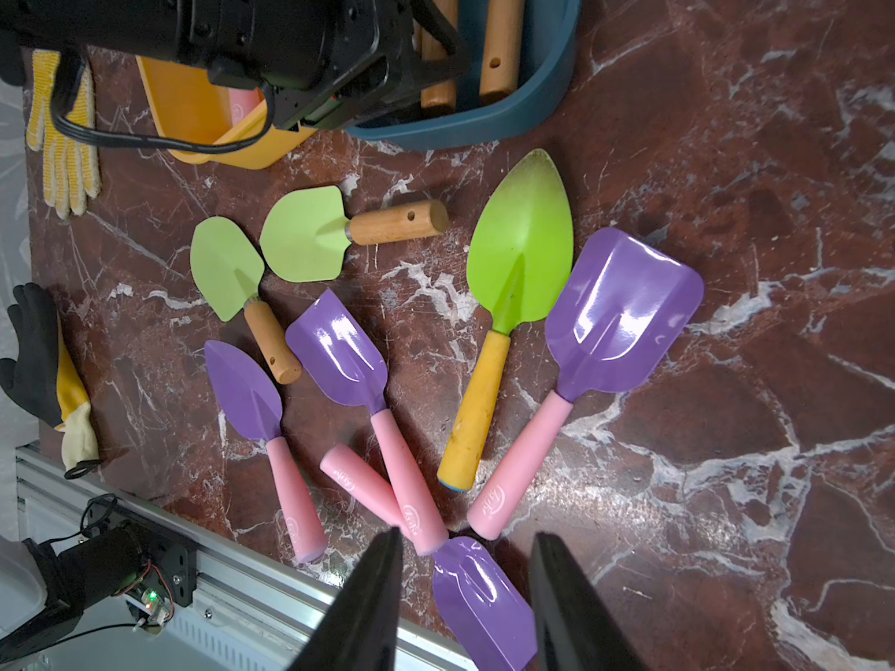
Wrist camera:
est. length of the purple blade seen at [629, 301] = 9.7 centimetres.
the blue tub seen at [552, 7]-the purple shovel seen at [243, 388] closer to camera = The blue tub.
the purple blade seen at [629, 301] camera distance = 23.0 centimetres.
